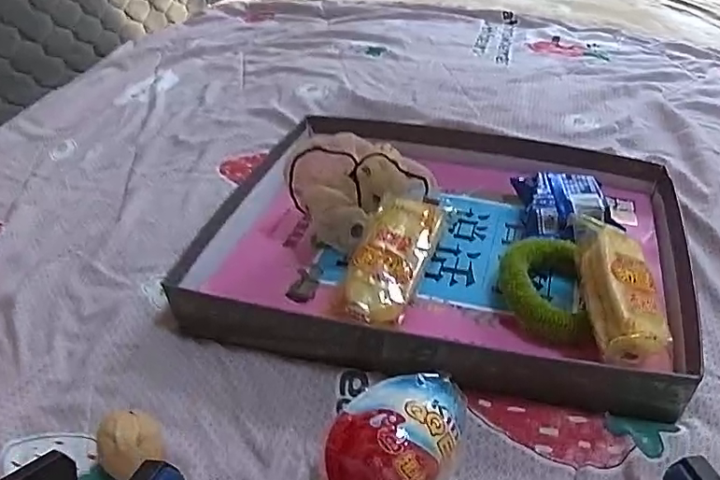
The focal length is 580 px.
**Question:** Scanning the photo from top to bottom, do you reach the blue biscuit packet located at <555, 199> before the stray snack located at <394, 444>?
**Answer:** yes

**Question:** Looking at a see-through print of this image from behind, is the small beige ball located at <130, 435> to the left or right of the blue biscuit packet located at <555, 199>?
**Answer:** right

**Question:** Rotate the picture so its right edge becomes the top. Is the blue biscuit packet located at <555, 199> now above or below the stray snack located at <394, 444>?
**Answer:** above

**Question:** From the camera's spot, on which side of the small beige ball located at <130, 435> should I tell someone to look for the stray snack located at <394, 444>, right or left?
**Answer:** right

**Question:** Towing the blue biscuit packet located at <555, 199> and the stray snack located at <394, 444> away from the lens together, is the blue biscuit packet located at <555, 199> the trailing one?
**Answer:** no

